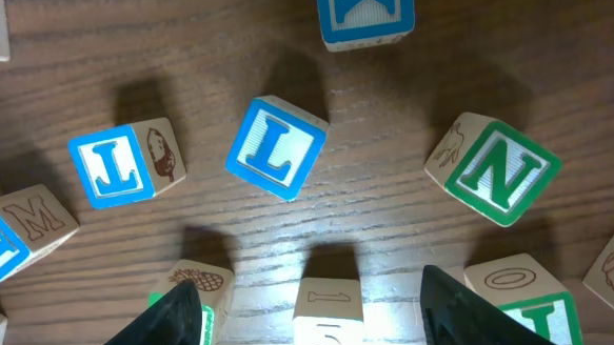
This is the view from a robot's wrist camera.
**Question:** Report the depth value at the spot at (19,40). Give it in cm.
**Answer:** 15.6 cm

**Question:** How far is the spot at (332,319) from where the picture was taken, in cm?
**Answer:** 14.2 cm

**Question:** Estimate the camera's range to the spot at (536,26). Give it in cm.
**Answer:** 13.5 cm

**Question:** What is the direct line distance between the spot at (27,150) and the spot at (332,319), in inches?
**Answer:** 6.7 in

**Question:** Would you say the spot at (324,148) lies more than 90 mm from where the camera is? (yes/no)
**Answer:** yes

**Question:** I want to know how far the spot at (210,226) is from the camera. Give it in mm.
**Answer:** 170 mm

